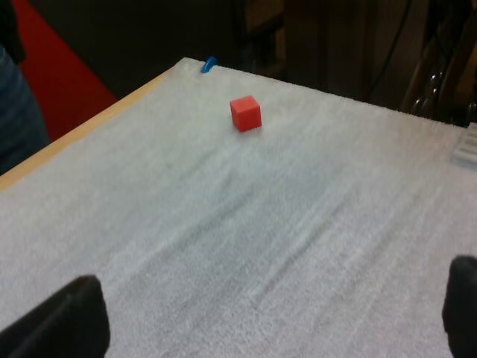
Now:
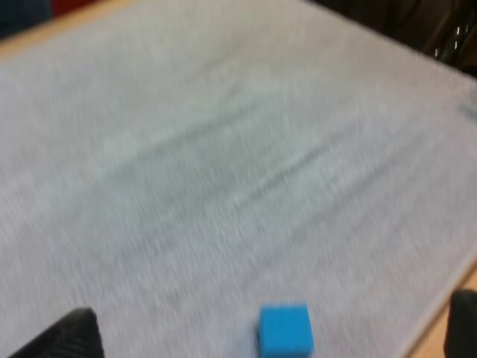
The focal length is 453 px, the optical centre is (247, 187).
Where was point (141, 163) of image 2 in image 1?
[150, 273]
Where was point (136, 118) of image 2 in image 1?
[138, 227]
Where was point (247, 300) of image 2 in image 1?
out of view
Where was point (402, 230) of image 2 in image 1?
[424, 296]
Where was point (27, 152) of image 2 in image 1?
[36, 283]
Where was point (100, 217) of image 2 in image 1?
[117, 340]
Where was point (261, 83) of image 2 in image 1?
[254, 168]
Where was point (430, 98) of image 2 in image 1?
[420, 154]
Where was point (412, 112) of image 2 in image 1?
[405, 171]
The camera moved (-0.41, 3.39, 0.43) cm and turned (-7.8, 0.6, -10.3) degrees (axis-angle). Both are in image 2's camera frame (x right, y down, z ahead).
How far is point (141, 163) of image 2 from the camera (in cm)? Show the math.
Match in image 1: (150, 273)
Lens distortion: small
Corrected for the turn = (150, 273) rotated by (7.8, -0.6, 10.3) degrees = (138, 192)
Parallax in y = 192 − 163 = 29 px
Pixels from centre = 192 − 187 = 5 px
Depth = (focal length × move down − pixels from centre × move ahead) ÷ parallax = (453 × 3.39 − 5 × 0.43) ÷ 29 = (1535.67 − 2.15) ÷ 29 = 1533.52 ÷ 29 = 52.9 cm
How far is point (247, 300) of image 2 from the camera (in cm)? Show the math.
Match in image 1: out of view, so can't triangulate
Depth by eye ≈ 43.2 cm
